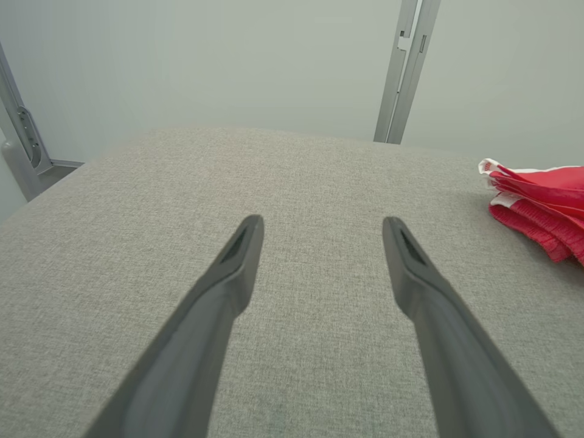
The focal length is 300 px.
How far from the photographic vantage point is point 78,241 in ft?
0.843

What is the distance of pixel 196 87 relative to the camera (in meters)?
0.752

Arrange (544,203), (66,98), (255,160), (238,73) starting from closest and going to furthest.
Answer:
1. (544,203)
2. (255,160)
3. (238,73)
4. (66,98)

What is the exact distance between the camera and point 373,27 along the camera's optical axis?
60.7cm

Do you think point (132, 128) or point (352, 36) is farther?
point (132, 128)

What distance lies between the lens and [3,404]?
16.6 centimetres

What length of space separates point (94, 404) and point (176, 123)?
770 mm

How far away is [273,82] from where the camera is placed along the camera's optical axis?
28.06 inches

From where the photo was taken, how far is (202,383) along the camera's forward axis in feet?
0.211

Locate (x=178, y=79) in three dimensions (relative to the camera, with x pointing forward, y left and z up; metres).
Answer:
(0.746, 0.284, 0.350)

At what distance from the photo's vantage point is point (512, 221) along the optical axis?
0.269m

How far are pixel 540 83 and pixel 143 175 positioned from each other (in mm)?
825

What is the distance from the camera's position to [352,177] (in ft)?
1.120

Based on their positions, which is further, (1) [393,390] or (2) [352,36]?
(2) [352,36]

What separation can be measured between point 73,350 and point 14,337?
1.67 inches

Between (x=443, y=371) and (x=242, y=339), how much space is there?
15.2 cm

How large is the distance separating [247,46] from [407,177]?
1.754ft

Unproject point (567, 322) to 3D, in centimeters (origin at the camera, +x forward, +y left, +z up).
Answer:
(19.9, -20.2, -7.7)

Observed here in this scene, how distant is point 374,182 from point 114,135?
830 millimetres

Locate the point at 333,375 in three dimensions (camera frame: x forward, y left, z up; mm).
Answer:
(178, -25, -94)

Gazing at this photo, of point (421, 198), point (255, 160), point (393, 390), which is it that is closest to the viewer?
point (393, 390)

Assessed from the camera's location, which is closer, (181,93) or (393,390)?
(393,390)

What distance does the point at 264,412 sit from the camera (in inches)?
6.51
